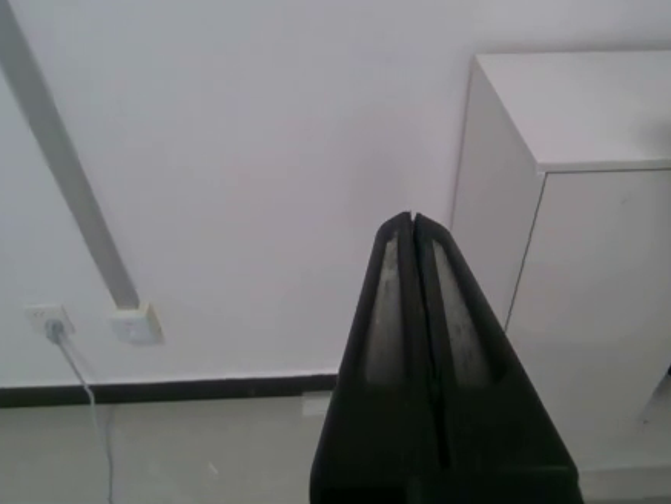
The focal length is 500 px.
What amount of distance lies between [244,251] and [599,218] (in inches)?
22.13

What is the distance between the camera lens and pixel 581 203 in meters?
0.452

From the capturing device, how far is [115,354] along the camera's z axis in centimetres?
102.9

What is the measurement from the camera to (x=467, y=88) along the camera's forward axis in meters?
0.669

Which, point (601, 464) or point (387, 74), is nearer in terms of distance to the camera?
point (387, 74)

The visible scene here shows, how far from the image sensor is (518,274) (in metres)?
0.511

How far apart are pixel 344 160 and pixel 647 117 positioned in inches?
15.59

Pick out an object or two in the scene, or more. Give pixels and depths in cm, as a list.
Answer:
- cabinet (619, 108): 50.3 cm

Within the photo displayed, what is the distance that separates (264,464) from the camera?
1.026 metres

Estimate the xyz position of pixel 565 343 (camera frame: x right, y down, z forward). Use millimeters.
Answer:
(283, 113, 602)

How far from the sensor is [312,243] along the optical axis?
33.33 inches

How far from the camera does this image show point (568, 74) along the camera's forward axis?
1.884 feet

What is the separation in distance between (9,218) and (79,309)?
208mm

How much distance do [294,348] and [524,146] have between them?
0.693 meters

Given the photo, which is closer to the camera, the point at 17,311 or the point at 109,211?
the point at 109,211

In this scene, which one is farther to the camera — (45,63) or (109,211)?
(109,211)

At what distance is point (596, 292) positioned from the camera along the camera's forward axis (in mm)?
540

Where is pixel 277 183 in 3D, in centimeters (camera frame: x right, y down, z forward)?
(-8.7, -10.3, 76.9)
